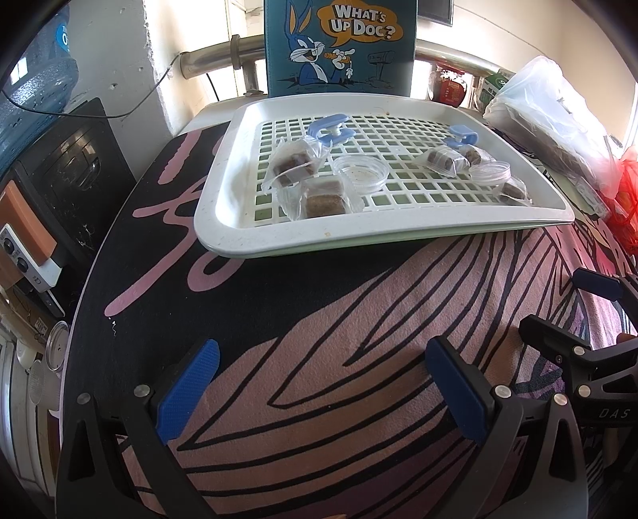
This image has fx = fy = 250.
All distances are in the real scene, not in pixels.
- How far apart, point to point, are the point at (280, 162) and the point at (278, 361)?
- 10.9 centimeters
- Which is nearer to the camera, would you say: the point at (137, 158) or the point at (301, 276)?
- the point at (301, 276)
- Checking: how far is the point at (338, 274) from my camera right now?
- 13.9 centimeters
